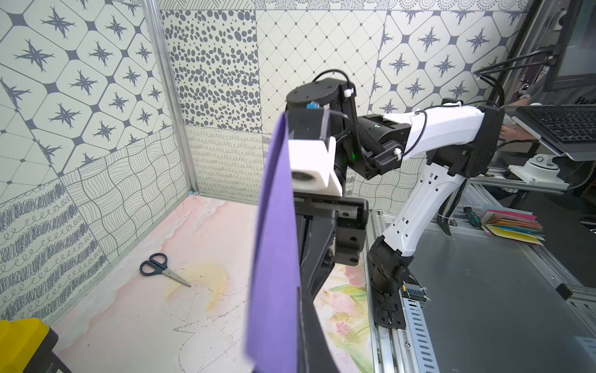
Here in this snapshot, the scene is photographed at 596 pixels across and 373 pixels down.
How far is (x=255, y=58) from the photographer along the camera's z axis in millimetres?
660

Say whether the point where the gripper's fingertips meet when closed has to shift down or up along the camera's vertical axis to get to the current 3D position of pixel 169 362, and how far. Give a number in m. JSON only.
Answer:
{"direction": "down", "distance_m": 0.295}

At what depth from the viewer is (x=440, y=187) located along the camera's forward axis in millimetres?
415

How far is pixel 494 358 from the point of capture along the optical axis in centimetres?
44.1

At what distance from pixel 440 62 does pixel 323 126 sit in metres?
0.639

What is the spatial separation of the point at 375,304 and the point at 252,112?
0.665m

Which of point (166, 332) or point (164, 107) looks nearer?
point (166, 332)

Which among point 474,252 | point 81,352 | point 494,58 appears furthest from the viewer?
point 474,252

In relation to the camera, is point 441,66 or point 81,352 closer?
point 81,352

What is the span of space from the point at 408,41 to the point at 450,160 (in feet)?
1.170

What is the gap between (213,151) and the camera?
0.867 meters

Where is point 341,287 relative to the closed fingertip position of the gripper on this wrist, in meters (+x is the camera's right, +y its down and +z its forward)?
(0.129, 0.220, 0.474)

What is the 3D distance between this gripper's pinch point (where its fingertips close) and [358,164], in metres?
0.209

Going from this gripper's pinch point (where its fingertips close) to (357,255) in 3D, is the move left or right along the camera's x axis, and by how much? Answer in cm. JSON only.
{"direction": "right", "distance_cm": 6.3}

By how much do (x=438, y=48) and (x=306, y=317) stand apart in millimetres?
721

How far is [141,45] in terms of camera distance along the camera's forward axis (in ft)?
2.140

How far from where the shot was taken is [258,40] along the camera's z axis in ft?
2.080

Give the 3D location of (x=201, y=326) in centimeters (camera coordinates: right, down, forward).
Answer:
(-21.3, 31.3, 48.2)

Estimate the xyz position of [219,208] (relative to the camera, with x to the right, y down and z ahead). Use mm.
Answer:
(-296, 98, 832)

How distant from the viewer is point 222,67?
699mm

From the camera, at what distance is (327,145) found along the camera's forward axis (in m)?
0.133

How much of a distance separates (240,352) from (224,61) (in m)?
0.759

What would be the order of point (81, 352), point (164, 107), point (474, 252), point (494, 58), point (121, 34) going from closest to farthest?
point (81, 352), point (494, 58), point (121, 34), point (474, 252), point (164, 107)

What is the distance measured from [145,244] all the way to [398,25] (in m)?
0.952

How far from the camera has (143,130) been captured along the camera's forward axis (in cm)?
69.3

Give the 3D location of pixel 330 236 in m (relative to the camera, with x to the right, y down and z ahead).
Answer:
(0.030, 0.042, 0.173)
